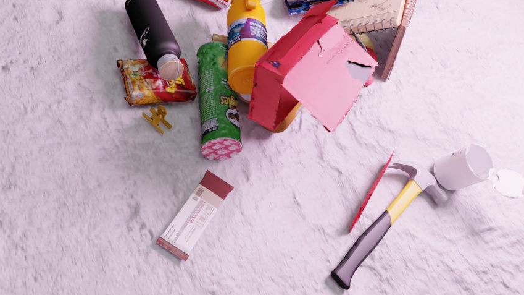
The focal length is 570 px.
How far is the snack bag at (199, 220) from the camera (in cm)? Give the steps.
Edges: (219, 177), (170, 252)
Actual size across the line of sight ≈ 14.4 cm
Size in the image = √((219 - 170)² + (252 - 177)²) = 90 px
Distance = focal length × actual size / size in the image = 570 × 14.4 / 90 = 91.2 cm
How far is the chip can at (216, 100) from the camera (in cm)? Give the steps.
Edges: (212, 41), (221, 160)
Actual size across the line of sight ≈ 21.7 cm
Size in the image = √((221 - 212)² + (160 - 41)²) = 119 px
Distance = focal length × actual size / size in the image = 570 × 21.7 / 119 = 103.9 cm
